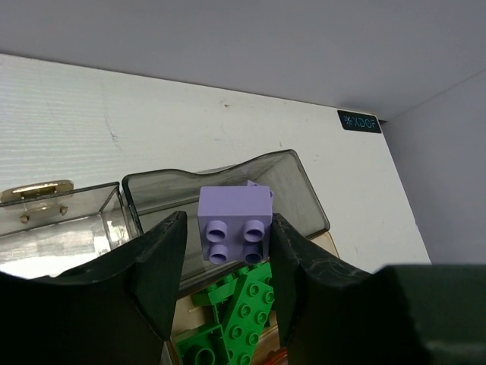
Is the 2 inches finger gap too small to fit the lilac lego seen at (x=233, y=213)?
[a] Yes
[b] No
b
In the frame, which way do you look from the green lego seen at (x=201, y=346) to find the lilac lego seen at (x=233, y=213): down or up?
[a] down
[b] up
b
